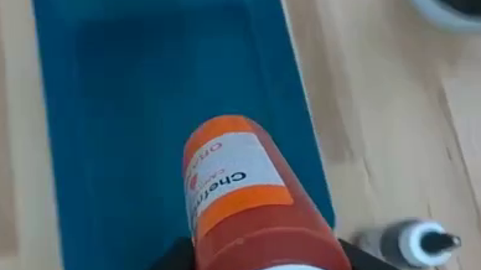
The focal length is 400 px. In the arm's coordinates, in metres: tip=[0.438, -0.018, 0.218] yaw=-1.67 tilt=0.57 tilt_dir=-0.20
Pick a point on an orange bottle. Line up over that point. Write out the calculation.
Orange bottle: pixel (254, 238)
Spot straight below the gripper: (263, 252)
Error right in the picture ≈ -0.006 m
Error up in the picture ≈ 0.001 m
Picture right, in the arm's axes = (cos(yaw), sin(yaw)) = (cos(-1.67), sin(-1.67)) = (-0.099, -0.995)
Picture up, in the arm's axes = (-sin(yaw), cos(yaw)) = (0.995, -0.099)
Move = error right × picture right + error up × picture up = -0.006 × (-0.099, -0.995) + 0.001 × (0.995, -0.099) = (0.002, 0.006) m
Target = tip + move = (0.438, -0.018) + (0.002, 0.006) = (0.440, -0.012) m
Length of the move = √(0.002² + 0.006²) = 0.006 m
Already lined up (within 0.02 m)? 0.006 < 0.02, so yes
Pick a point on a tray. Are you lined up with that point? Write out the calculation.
Tray: pixel (161, 83)
Spot straight below the gripper: (263, 252)
Error right in the picture ≈ -0.054 m
Error up in the picture ≈ 0.157 m
Picture right, in the arm's axes = (cos(yaw), sin(yaw)) = (cos(-1.67), sin(-1.67)) = (-0.099, -0.995)
Picture up, in the arm's axes = (-sin(yaw), cos(yaw)) = (0.995, -0.099)
Move = error right × picture right + error up × picture up = -0.054 × (-0.099, -0.995) + 0.157 × (0.995, -0.099) = (0.162, 0.038) m
Target = tip + move = (0.438, -0.018) + (0.162, 0.038) = (0.600, 0.020) m
Length of the move = √(0.162² + 0.038²) = 0.166 m
Lined up (within 0.02 m)? 0.166 ≥ 0.02, so no
